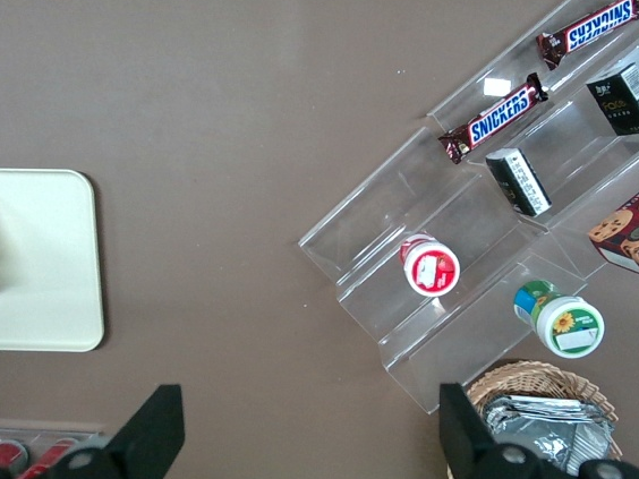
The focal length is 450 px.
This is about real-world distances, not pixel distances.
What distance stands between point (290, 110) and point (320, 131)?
0.046 meters

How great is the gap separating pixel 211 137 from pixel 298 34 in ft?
0.559

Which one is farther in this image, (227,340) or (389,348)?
(227,340)

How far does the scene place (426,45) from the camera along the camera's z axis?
1.816 feet

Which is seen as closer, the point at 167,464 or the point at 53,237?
the point at 167,464

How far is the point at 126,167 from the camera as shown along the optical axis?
60.6cm

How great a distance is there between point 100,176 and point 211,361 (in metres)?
0.293

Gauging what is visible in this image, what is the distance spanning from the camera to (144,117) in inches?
23.32

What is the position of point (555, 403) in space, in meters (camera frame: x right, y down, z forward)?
(0.302, 0.210, 0.566)

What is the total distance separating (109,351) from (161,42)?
42.6 centimetres

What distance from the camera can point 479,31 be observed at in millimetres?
547

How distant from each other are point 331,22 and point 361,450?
588 millimetres

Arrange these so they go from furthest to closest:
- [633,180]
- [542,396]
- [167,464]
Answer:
[542,396]
[633,180]
[167,464]

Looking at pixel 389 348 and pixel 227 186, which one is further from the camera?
pixel 227 186

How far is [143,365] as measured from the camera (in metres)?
0.657

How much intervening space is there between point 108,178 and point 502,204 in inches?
20.51

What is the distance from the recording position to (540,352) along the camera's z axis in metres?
0.614

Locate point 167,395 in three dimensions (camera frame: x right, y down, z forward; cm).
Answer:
(-4.3, 4.5, 13.2)

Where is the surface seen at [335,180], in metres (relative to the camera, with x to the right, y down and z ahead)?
(0.022, -0.077, 0.590)

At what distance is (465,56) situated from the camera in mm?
553

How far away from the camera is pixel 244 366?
25.42 inches

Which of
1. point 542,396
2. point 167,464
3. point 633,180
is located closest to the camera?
point 167,464

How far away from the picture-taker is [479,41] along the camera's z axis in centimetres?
54.9
